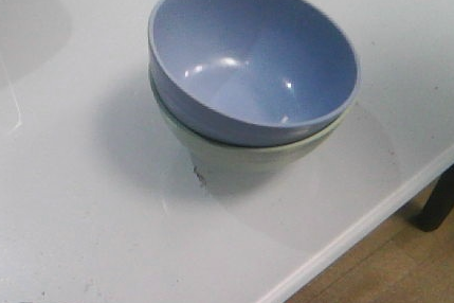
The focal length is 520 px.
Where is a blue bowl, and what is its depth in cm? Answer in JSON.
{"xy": [252, 69], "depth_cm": 37.7}
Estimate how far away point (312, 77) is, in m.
0.359
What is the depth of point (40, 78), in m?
0.416
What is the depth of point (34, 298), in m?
0.329
